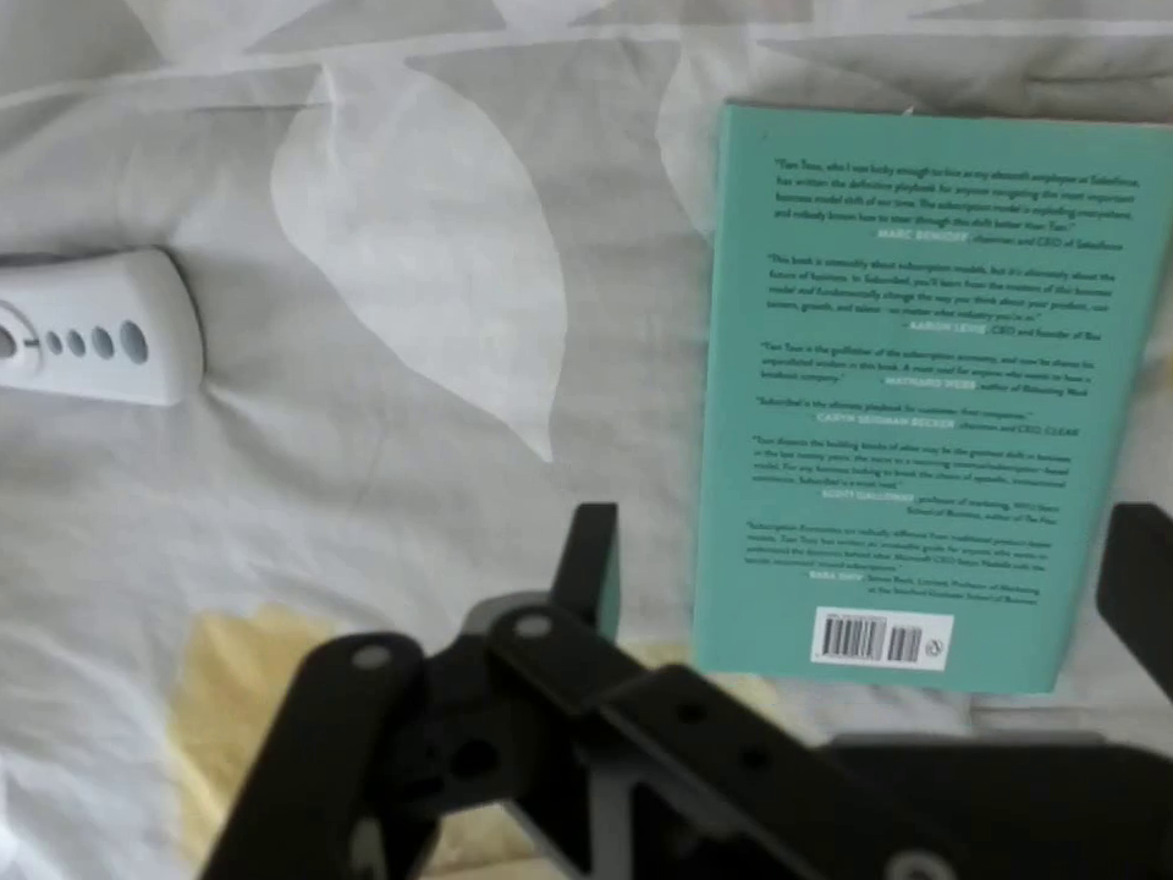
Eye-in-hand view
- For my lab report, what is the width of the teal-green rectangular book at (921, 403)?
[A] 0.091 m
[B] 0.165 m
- B
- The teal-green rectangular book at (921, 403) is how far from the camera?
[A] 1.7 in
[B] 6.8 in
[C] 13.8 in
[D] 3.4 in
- C
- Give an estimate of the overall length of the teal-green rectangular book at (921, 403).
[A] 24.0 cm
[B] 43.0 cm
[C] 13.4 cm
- A
